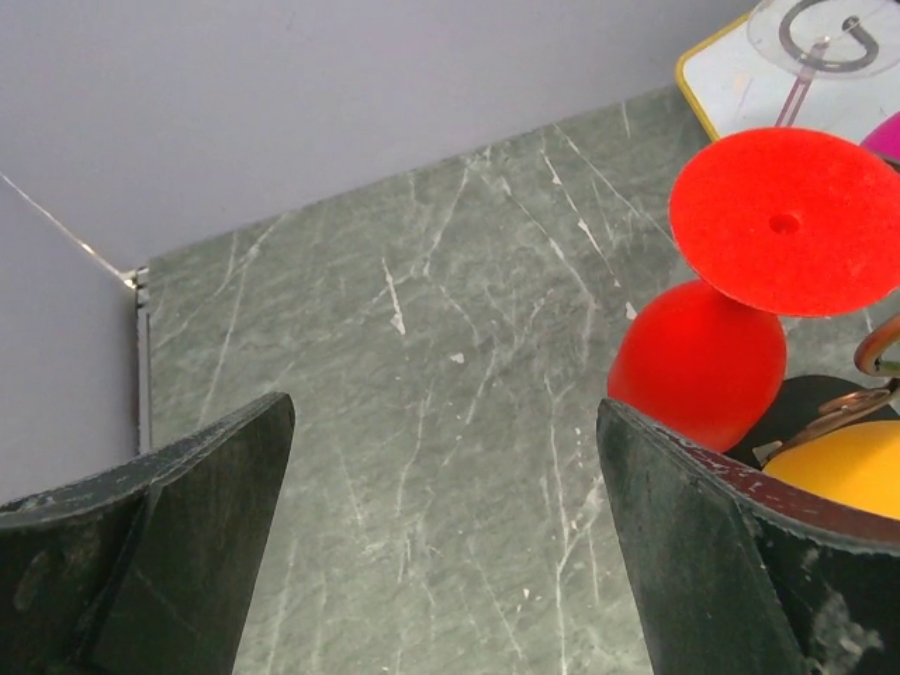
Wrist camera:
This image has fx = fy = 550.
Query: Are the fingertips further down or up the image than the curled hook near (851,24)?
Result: Down
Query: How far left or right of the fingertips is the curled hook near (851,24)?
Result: Right by 16.3 cm
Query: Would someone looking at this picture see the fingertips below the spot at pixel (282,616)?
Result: No
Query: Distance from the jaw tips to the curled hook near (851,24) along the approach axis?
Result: 16.5 cm
